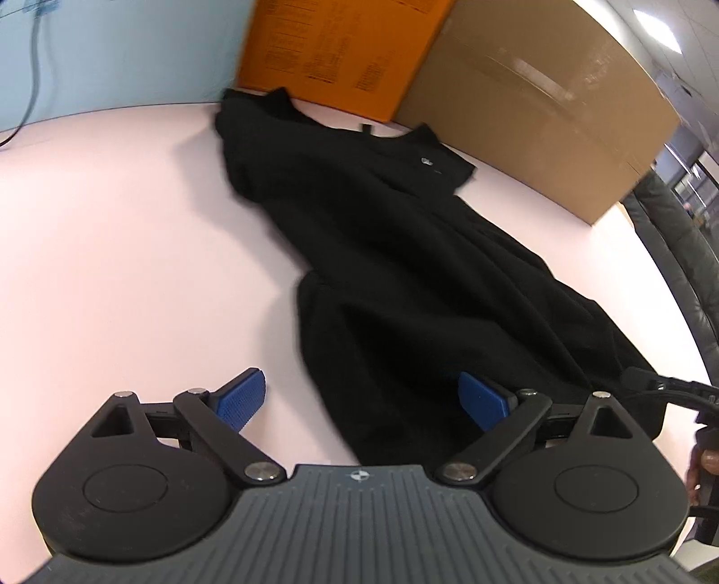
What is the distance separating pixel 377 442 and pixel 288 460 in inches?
1.70

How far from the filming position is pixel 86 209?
6.97 inches

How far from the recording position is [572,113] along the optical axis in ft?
1.101

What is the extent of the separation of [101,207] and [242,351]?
0.155 metres

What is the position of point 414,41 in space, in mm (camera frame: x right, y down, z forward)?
(58, -272, 284)

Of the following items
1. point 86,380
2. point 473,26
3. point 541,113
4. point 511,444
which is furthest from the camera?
point 541,113

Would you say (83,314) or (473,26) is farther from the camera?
(473,26)

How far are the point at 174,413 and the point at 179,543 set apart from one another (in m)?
0.052

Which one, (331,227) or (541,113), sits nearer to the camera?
(331,227)

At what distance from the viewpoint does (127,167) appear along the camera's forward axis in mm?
212

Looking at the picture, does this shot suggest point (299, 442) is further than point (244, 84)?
No

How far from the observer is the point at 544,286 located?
0.233 metres

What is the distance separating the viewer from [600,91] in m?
0.299

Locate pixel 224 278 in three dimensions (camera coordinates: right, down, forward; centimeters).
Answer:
(-8.2, -0.9, 19.2)

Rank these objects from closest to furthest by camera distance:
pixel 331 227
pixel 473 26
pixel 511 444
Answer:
1. pixel 511 444
2. pixel 331 227
3. pixel 473 26

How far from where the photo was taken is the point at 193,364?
0.156 meters

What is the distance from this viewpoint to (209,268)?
0.192 m

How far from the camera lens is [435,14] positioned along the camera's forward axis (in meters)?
0.255

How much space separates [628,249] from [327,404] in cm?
78.1

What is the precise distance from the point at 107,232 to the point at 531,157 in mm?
494

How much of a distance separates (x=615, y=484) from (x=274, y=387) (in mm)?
153

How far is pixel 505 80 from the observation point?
0.318 metres

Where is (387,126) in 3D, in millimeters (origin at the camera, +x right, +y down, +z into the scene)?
(34, -205, 376)
